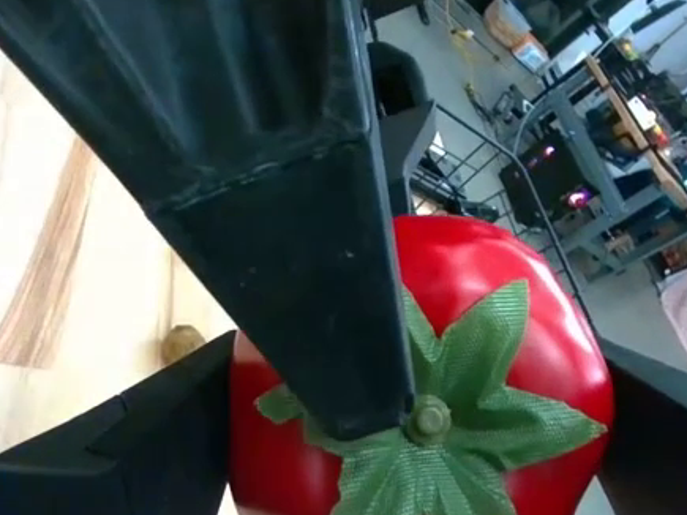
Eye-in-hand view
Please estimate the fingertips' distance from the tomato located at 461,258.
3.6 cm
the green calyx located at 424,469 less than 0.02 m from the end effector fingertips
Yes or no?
no
